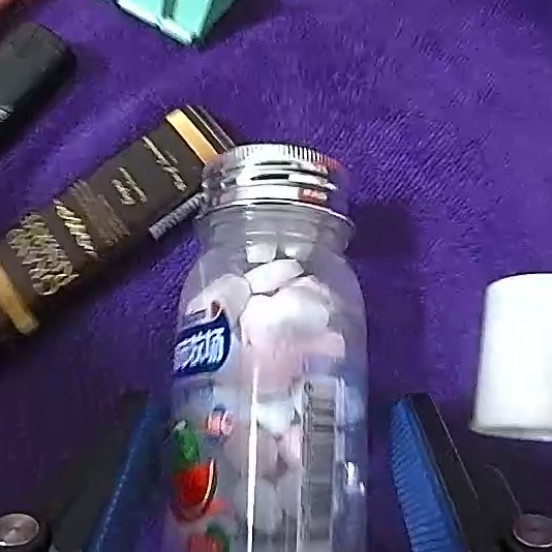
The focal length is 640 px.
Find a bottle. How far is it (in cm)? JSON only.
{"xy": [265, 459], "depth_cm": 9.9}
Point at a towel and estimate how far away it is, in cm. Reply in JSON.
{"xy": [518, 104], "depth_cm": 15.9}
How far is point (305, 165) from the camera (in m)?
0.121
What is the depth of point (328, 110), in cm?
15.8
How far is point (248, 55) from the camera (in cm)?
16.2
